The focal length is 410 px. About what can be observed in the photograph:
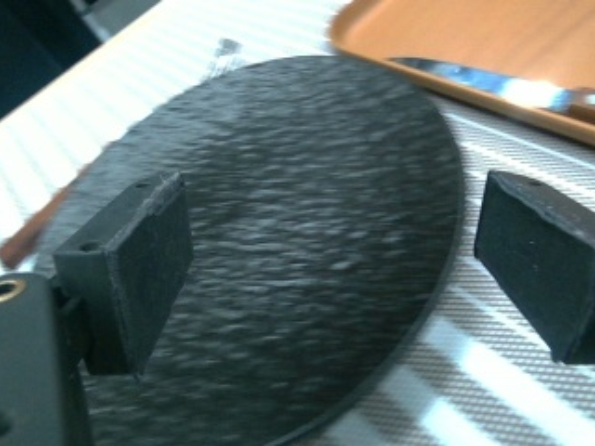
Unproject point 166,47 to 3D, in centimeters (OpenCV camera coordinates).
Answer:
(-11.2, -15.0, 34.9)

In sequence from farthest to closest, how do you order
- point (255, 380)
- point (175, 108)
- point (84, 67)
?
point (84, 67) > point (175, 108) > point (255, 380)

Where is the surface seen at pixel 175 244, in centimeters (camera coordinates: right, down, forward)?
(-3.0, 0.5, 10.1)

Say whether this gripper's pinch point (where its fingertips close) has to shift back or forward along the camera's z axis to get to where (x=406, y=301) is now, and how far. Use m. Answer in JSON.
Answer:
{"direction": "forward", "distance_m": 0.025}

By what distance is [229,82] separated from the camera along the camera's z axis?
0.798 feet

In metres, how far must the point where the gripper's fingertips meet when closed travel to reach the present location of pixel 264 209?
0.088

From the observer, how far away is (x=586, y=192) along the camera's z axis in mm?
152

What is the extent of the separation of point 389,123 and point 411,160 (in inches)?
1.02

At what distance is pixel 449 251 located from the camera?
5.35 inches

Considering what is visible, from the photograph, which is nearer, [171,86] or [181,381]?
[181,381]

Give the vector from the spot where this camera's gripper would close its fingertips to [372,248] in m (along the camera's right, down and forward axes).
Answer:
(0.020, 0.014, 0.048)

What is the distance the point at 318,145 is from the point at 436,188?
0.223 ft

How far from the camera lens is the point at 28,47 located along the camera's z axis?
1.404 metres

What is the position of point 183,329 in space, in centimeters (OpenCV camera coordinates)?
(-4.7, 4.4, 16.8)

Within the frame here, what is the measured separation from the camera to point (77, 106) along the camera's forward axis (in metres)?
0.341

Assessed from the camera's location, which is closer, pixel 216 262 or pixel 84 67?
pixel 216 262

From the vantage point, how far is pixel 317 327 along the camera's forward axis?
0.145 m

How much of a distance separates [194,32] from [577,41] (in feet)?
0.930

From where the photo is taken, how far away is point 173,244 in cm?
10.0

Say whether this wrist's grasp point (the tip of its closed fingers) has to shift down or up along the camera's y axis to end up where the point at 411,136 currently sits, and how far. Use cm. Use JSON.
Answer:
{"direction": "up", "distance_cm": 3.3}

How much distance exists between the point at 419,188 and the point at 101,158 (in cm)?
18.3

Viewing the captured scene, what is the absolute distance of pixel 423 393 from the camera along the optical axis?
133 millimetres

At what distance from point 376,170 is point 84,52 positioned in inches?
65.38

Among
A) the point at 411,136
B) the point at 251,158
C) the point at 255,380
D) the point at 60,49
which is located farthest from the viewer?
the point at 60,49

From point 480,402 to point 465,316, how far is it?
0.029 metres

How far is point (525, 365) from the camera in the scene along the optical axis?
0.419ft

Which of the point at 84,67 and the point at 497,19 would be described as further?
the point at 84,67
